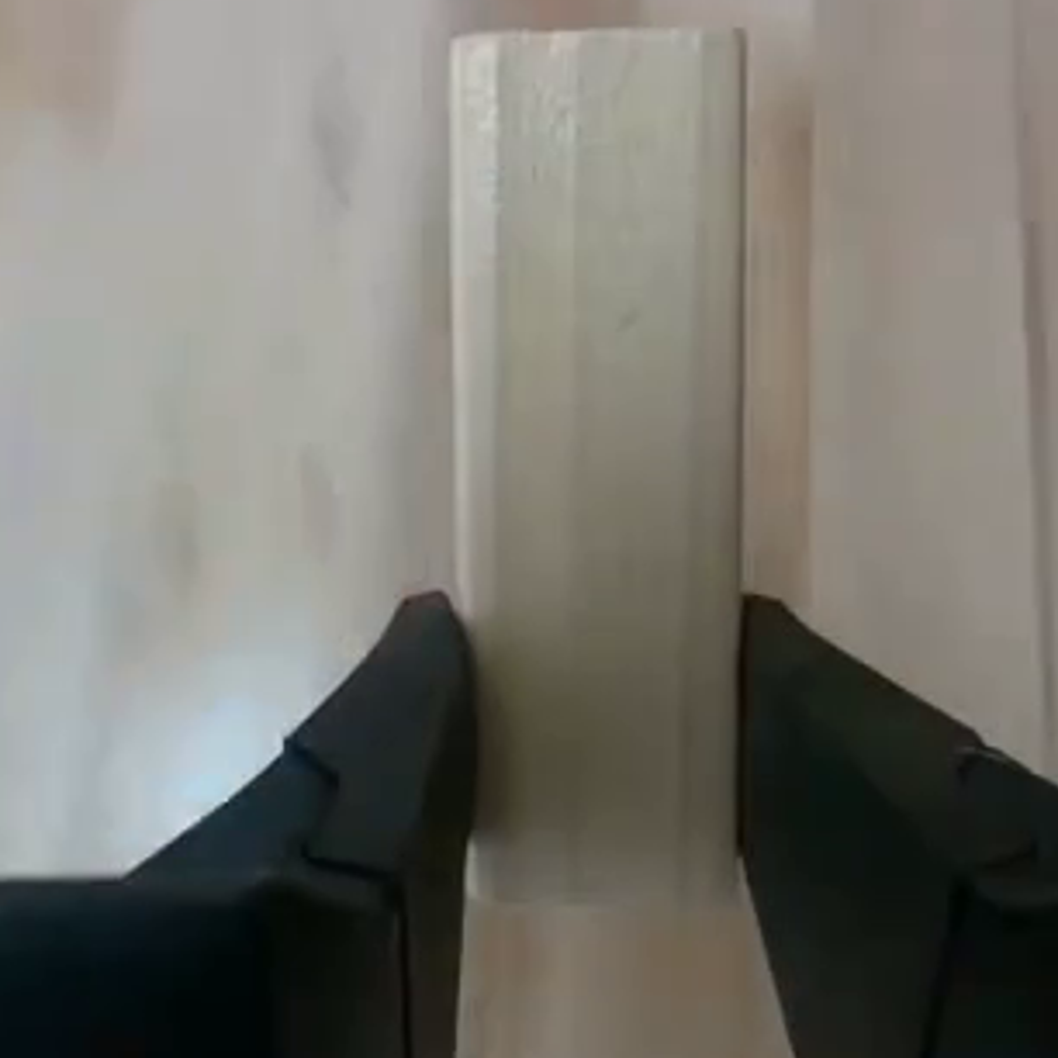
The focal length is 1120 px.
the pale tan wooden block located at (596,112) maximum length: 2.9 inches
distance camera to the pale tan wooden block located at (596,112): 3.6 inches
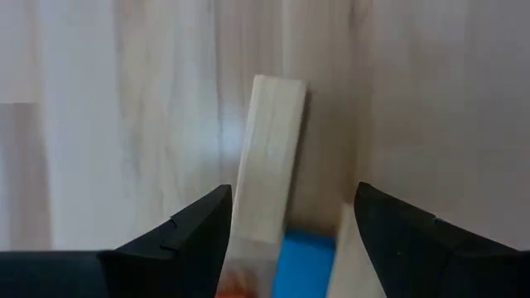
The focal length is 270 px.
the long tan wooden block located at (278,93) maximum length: 3.2 inches
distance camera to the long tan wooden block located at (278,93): 5.3 inches
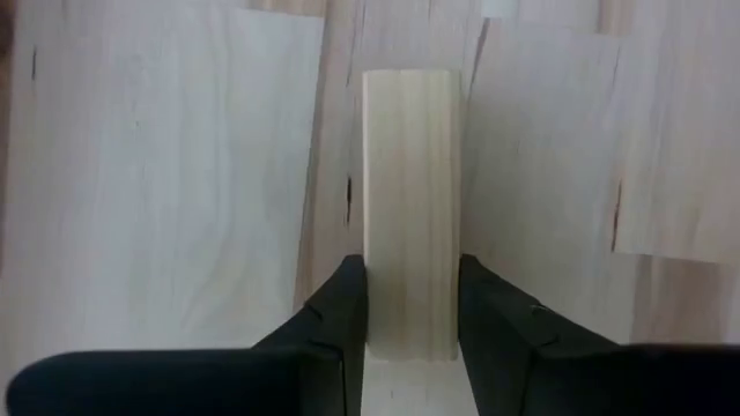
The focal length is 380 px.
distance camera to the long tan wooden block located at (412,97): 3.6 inches
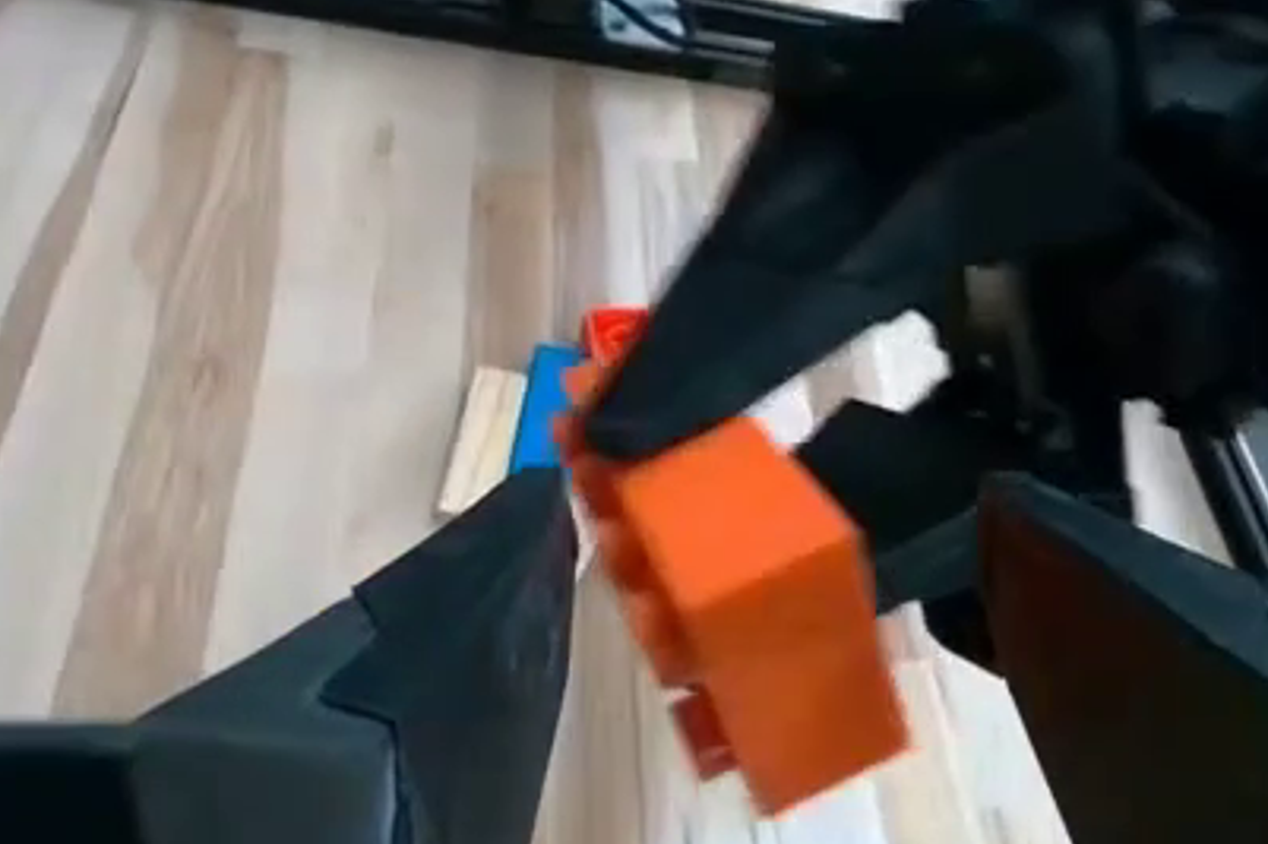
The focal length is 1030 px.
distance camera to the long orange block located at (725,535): 4.2 inches
